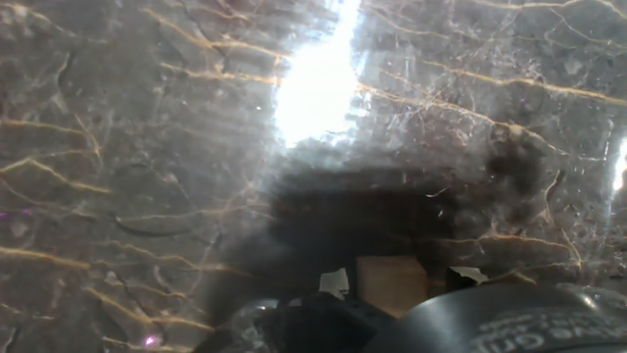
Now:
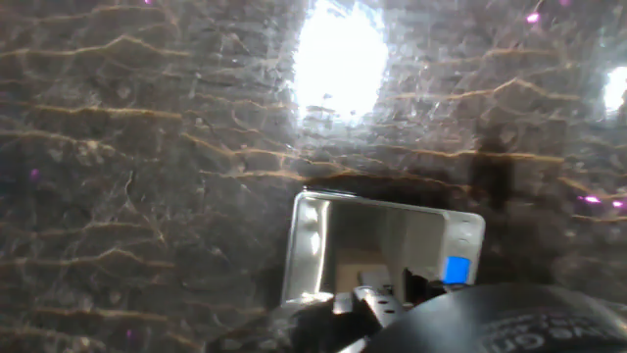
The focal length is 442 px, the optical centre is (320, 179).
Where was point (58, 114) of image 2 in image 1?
out of view
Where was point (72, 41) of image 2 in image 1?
out of view
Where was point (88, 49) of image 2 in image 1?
out of view
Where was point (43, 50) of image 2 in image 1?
out of view
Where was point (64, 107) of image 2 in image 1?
out of view
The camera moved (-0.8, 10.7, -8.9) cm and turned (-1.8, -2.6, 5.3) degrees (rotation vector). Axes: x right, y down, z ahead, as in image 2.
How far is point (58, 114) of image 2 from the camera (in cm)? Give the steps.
In image 1: out of view, so can't triangulate
Estimated depth: about 32.9 cm
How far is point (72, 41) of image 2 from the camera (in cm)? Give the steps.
In image 1: out of view, so can't triangulate
Estimated depth: about 32.4 cm
